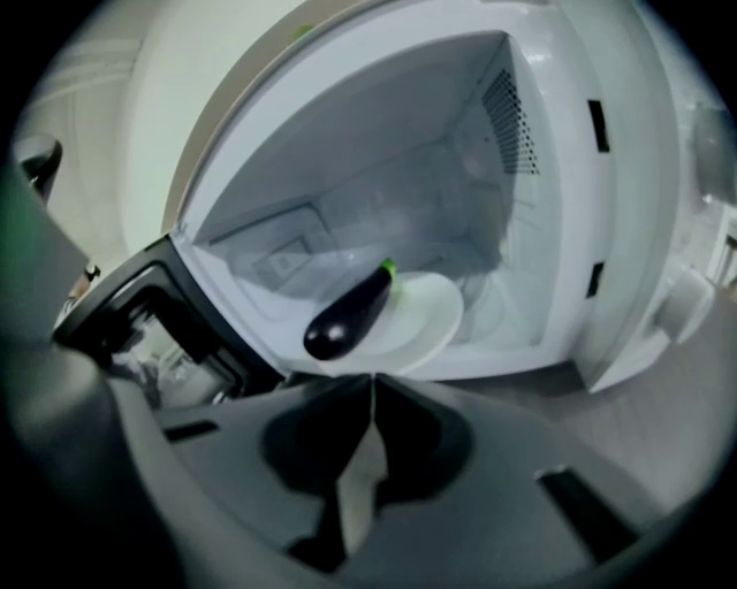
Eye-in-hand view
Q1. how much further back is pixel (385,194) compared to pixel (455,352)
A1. Something like 0.178m.

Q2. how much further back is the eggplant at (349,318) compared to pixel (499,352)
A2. Something like 0.039m.

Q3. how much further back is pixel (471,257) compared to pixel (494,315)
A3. Something like 0.089m.

